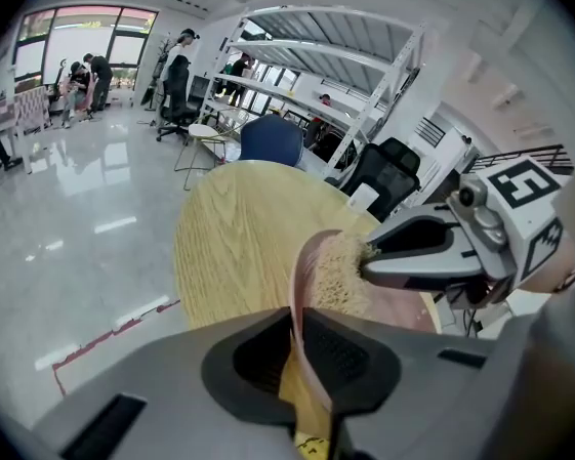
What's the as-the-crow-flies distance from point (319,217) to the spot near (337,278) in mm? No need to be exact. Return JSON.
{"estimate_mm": 201}

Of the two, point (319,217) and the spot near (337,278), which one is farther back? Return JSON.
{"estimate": "point (319,217)"}

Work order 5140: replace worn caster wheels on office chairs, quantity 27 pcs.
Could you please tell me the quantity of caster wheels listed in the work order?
The work order lists a quantity of 27 pcs.

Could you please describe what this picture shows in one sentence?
A gripper holds the rim of a pinkish dish while another gripper reaches into it with a rough tan item, over a wooden table in a bright workshop with people in the background.

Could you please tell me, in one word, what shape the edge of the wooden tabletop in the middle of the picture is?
Curved

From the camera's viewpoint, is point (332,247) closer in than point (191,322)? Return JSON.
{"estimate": false}

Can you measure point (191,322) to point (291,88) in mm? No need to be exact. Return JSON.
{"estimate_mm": 7974}

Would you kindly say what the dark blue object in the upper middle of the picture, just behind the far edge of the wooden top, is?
It is a chair.

